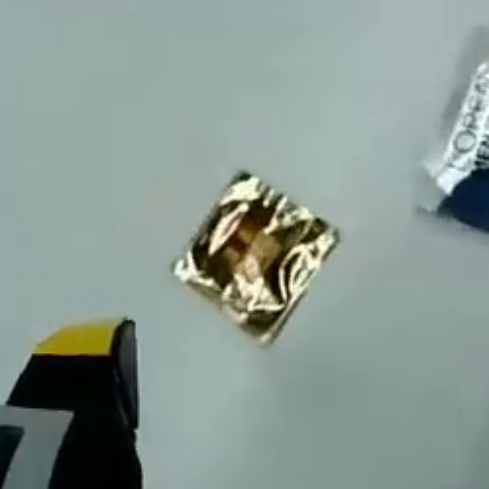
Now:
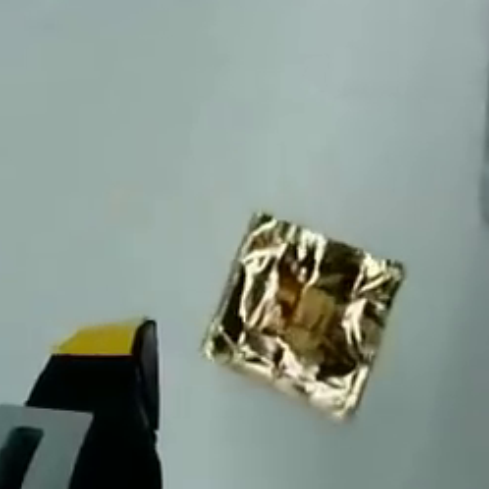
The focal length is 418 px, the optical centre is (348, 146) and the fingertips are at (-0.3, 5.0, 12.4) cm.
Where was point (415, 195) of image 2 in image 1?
[363, 178]
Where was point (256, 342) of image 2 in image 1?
[213, 268]
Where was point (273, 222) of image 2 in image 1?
[250, 180]
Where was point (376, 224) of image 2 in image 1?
[325, 194]
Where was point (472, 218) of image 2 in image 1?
[405, 206]
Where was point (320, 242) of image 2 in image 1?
[281, 200]
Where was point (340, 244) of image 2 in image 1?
[295, 205]
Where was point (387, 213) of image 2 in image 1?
[336, 187]
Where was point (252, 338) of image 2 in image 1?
[211, 265]
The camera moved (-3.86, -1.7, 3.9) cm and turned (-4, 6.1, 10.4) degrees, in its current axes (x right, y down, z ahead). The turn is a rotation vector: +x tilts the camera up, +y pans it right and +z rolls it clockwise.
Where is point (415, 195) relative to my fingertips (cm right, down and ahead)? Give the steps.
In image 1: (363, 178)
Lens distortion: small
With the camera's turn undone = (363, 178) rotated by (4, -6.1, -10.4) degrees = (322, 150)
Disparity in x = 322 − 415 = -93 px
Pixels from centre = 322 − 348 = -26 px
Depth = (focal length × move right − pixels from centre × move ahead) ÷ disparity = (418 × (-3.86) − (-26) × 3.9) ÷ (-93) = (-1613.48 − (-101.4)) ÷ (-93) = -1512.08 ÷ (-93) = 16.3 cm
Right of the camera = (x − centre x) × depth ÷ focal length = (415 − 348) × 16.3 ÷ 418 = 2.6 cm
Down from the camera = (y − centre y) × depth ÷ focal length = (195 − 146) × 16.3 ÷ 418 = 1.9 cm
Offset = (right, down, depth) − fingertips = (2.6, 1.9, 16.3) − (-0.3, 5.0, 12.4) = (2.9, -3.1, 3.9) cm
Between the fingers? no
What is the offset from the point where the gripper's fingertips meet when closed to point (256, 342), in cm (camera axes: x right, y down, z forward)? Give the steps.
In image 1: (213, 268)
Lens distortion: too large to triangulate
Estimated depth ≈ 14.4 cm
Right of the camera ≈ -3.5 cm
Down from the camera ≈ 7.5 cm
Offset = (right, down, depth) − fingertips = (-3.5, 7.5, 14.4) − (-0.3, 5.0, 12.4) = (-3.2, 2.5, 2.0) cm
Between the fingers? no
